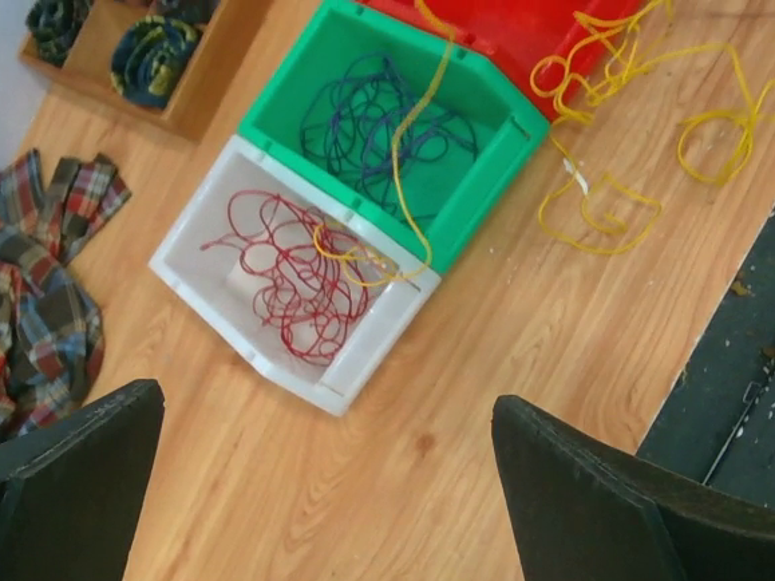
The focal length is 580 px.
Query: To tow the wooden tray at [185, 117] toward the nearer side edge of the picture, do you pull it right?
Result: no
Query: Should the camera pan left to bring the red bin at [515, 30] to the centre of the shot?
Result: no
